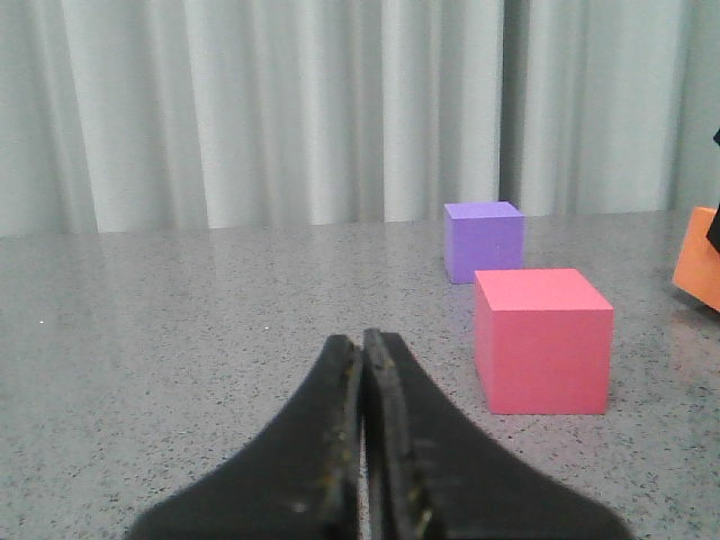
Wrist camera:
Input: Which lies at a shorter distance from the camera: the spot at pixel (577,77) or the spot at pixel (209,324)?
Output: the spot at pixel (209,324)
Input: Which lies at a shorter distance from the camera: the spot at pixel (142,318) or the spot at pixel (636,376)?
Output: the spot at pixel (636,376)
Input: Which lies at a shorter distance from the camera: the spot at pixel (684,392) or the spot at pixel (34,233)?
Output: the spot at pixel (684,392)
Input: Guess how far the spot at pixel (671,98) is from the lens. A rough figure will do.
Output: 67 cm
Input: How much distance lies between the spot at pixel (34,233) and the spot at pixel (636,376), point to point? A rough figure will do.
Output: 72 cm
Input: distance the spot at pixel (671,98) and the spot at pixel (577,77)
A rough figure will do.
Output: 11 cm
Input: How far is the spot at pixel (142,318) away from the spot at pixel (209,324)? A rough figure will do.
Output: 6 cm
